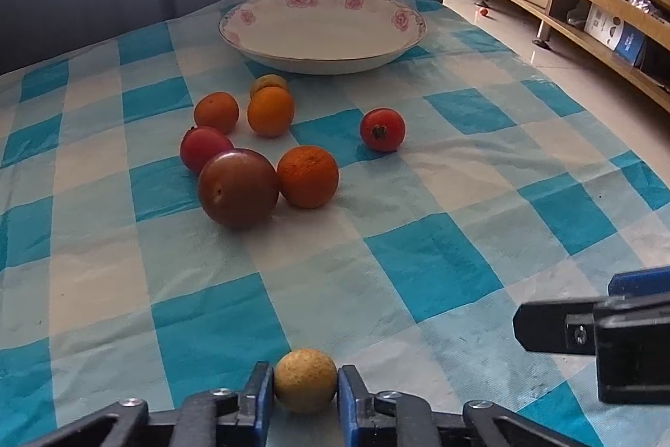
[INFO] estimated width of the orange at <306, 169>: 3.2 centimetres
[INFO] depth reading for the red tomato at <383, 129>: 23.8 centimetres
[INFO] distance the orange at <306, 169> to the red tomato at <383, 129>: 6.3 centimetres
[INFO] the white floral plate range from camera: 35.1 centimetres
